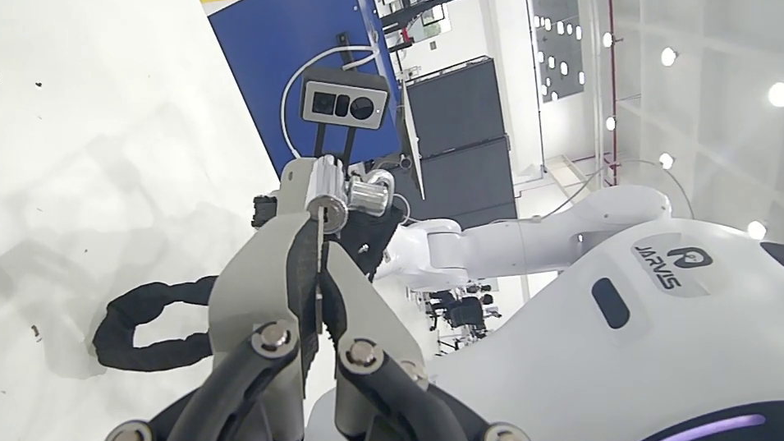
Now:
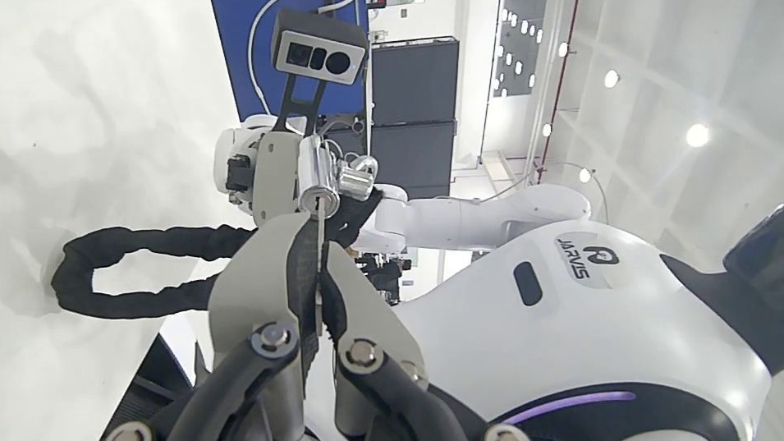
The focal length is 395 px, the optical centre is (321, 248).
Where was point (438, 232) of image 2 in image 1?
[501, 259]
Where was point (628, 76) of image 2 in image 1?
[686, 50]
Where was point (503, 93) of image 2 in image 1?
[553, 96]
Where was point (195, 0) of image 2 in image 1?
[222, 87]
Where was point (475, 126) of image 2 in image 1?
[531, 136]
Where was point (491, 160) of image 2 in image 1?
[556, 166]
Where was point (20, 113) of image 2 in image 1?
[70, 224]
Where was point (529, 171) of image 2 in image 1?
[601, 169]
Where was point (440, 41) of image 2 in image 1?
[473, 63]
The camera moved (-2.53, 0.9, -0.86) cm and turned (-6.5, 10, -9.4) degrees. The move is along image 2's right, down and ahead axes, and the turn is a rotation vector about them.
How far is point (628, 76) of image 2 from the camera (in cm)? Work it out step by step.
Same point in image 1: (686, 50)
Lens distortion: too large to triangulate
Depth by eye ≈ 470.8 cm
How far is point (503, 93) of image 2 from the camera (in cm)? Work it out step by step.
Same point in image 1: (553, 96)
Lens distortion: small
Corrected for the turn = (553, 96) rotated by (6.5, -10, 9.4) degrees = (500, 92)
Parallax in x = 500 − 503 = -3 px, too small to triangulate
Depth by eye ≈ 636.6 cm
